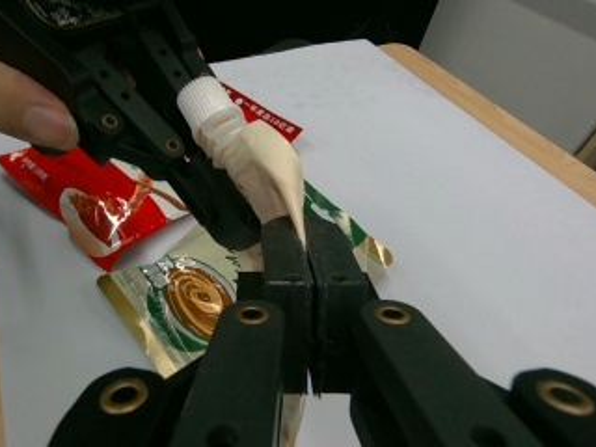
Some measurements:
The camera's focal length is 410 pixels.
The distance between the lens and the point at <328, 328> is 8 cm.
The point at <535, 334> sits 30 cm from the camera.
distance from the point at <352, 321> to the point at <535, 334> is roughly 28 cm
